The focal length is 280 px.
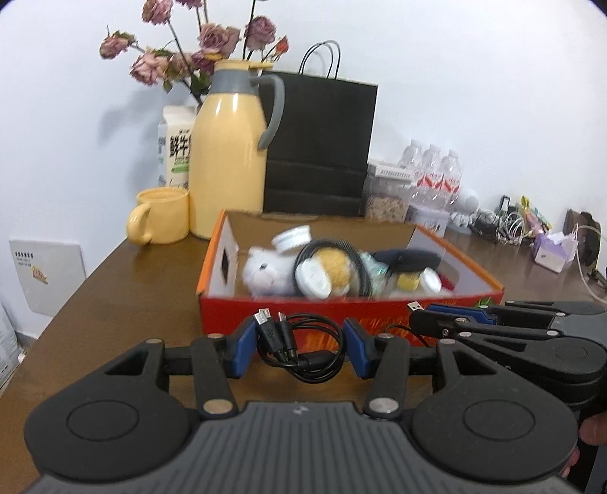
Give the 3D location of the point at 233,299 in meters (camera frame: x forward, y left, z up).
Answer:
(0.207, 0.051, -0.034)

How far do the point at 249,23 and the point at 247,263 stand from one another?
0.432 meters

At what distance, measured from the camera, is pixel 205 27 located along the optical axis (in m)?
0.354

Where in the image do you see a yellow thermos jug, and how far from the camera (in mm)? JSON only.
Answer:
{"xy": [227, 167], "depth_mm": 429}

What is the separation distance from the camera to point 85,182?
0.628 metres

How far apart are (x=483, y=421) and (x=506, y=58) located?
1.055 m

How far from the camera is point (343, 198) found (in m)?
0.615

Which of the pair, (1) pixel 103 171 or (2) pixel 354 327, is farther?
(1) pixel 103 171

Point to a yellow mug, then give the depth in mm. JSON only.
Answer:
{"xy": [163, 220], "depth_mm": 422}

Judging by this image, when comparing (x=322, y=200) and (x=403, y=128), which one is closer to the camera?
(x=322, y=200)

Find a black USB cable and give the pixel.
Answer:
[303,349]

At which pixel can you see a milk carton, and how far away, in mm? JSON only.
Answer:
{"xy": [175, 148], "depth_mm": 475}

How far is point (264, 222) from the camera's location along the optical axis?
0.420 metres

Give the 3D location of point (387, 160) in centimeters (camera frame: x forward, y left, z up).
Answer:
(70.4, -23.0, 24.9)

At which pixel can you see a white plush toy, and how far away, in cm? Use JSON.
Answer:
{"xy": [265, 272], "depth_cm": 28.5}

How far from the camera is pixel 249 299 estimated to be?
0.210 m

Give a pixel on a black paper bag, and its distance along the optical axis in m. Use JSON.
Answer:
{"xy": [323, 144], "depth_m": 0.569}

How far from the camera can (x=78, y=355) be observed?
0.650 ft

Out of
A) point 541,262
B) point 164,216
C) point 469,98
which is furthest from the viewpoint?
point 469,98

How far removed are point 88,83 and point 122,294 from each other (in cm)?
67.7

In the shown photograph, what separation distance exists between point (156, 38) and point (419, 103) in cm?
71.7

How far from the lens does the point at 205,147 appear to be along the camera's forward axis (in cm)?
41.5

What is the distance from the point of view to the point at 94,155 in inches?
23.72
